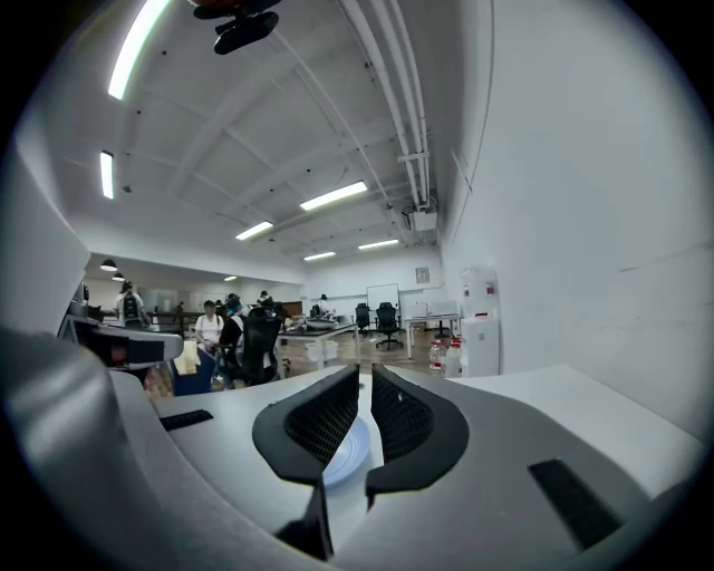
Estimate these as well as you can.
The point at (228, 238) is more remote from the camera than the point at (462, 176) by 2.6 m.
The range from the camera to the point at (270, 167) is 2.6 m.
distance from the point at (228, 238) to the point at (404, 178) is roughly 5.1 m
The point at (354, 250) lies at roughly 5.3 m from the camera.
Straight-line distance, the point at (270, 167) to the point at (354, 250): 3.3 m.
